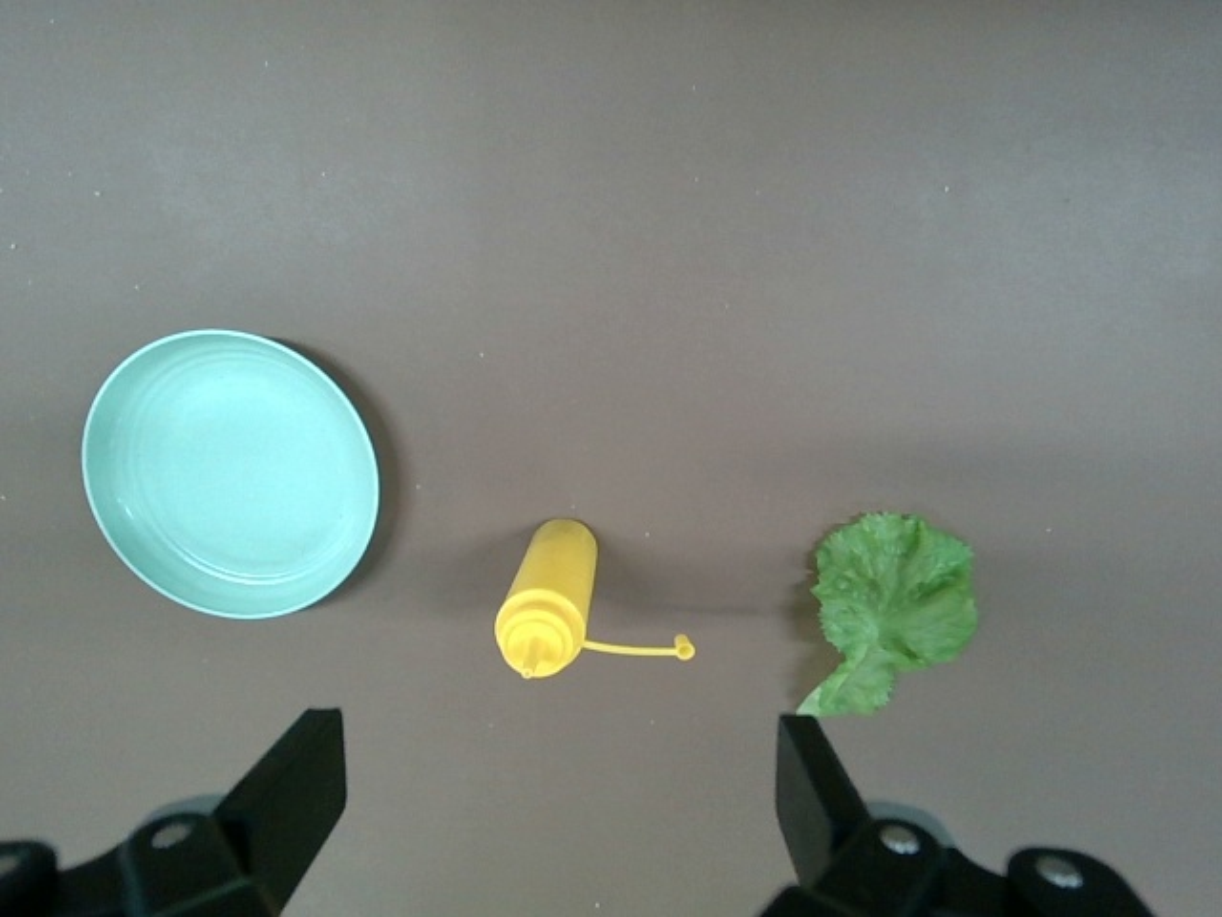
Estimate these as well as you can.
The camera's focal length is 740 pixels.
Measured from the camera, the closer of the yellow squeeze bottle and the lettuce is the yellow squeeze bottle.
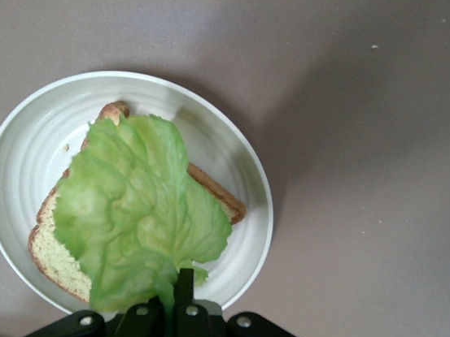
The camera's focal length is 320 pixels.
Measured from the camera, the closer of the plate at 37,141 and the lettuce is the lettuce.
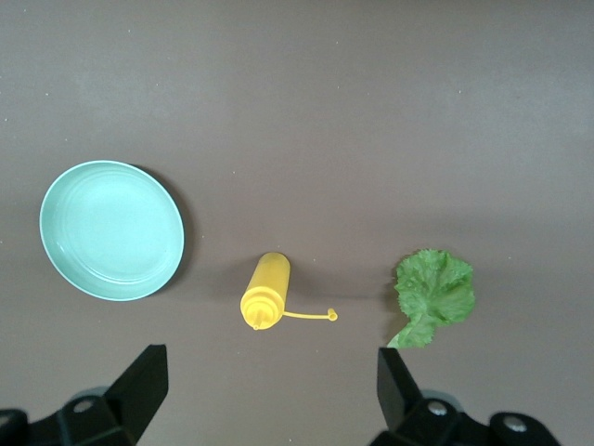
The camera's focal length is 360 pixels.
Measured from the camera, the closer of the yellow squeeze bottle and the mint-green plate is the yellow squeeze bottle.
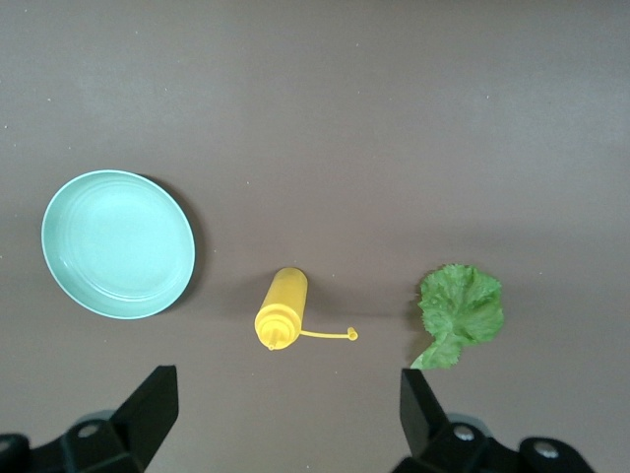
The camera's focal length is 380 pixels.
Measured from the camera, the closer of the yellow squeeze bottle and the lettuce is the yellow squeeze bottle.
